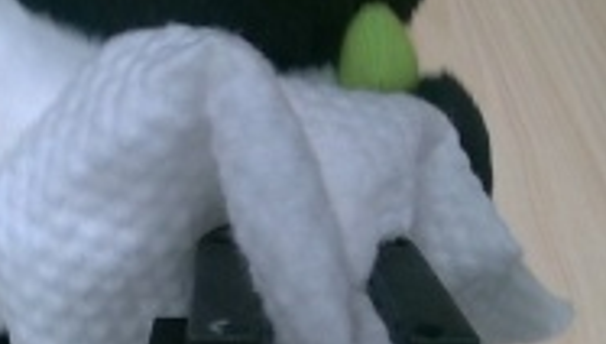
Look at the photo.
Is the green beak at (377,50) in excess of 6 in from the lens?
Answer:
No.
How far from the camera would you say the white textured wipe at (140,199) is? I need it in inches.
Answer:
Approximately 3.4 in.
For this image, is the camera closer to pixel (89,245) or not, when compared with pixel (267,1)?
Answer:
Yes.
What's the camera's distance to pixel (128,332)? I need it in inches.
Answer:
Approximately 3.6 in.
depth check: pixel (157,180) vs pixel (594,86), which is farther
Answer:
Pixel (594,86).
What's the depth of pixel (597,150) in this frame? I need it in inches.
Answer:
Approximately 11.1 in.
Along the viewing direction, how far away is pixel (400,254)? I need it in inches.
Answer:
Approximately 3.7 in.
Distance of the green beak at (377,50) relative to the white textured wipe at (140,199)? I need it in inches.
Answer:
Approximately 1.8 in.
